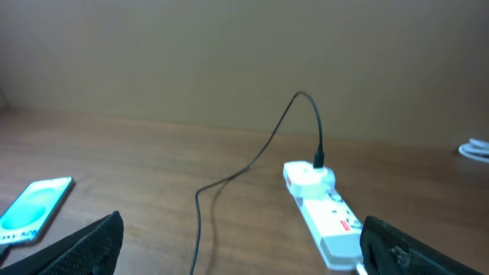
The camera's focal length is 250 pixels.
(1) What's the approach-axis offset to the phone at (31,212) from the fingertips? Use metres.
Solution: 0.207 metres
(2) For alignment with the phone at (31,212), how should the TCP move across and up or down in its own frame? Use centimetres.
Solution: left by 31.0 centimetres; down by 18.0 centimetres
